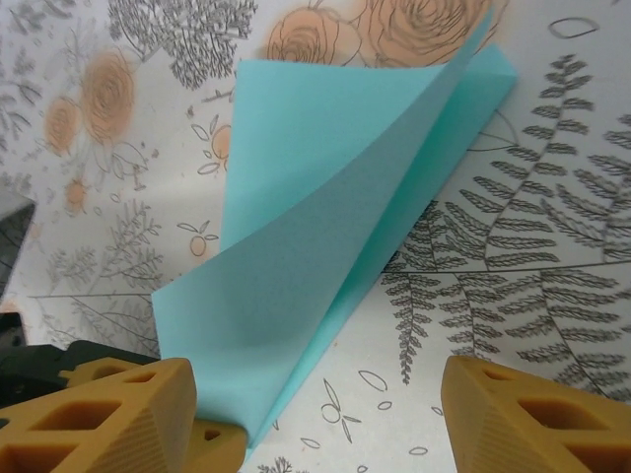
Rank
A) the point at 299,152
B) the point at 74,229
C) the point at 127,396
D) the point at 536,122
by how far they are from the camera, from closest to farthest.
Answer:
the point at 127,396 < the point at 536,122 < the point at 299,152 < the point at 74,229

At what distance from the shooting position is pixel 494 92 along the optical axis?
97 mm

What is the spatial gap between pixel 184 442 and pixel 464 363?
6.7cm

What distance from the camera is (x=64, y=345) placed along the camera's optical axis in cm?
21.2

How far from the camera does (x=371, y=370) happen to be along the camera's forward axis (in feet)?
0.395

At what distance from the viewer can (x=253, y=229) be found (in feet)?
0.452

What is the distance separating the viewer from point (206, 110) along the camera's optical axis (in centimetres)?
14.8

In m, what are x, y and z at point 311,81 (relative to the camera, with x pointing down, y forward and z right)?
(-0.048, 0.121, -0.002)

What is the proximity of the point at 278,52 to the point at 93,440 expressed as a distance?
119 millimetres

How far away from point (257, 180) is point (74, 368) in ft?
0.290

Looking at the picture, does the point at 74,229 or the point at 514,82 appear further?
the point at 74,229

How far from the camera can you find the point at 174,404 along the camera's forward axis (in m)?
0.083

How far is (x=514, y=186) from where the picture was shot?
97 millimetres

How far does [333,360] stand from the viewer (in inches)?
5.00

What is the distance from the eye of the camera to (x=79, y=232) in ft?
0.648

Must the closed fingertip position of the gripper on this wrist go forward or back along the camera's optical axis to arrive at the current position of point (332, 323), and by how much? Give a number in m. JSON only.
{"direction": "forward", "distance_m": 0.030}

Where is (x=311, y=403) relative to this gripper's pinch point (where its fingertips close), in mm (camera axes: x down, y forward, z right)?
(23, 39, -2)

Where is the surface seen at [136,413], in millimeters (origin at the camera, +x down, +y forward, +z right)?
(31, 67, -31)

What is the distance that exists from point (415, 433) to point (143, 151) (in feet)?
0.497

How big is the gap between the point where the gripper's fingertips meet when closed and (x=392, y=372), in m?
0.033

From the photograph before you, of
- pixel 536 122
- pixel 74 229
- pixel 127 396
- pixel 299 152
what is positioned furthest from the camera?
pixel 74 229

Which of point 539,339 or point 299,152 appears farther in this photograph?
point 299,152

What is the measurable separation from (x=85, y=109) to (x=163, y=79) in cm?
5.8

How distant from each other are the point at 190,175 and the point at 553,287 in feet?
0.423

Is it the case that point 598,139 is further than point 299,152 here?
No

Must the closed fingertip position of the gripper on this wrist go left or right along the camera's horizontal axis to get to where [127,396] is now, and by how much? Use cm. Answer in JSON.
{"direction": "left", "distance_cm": 3.6}

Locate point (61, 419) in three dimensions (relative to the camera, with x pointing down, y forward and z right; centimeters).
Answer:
(3.3, 7.0, -4.6)
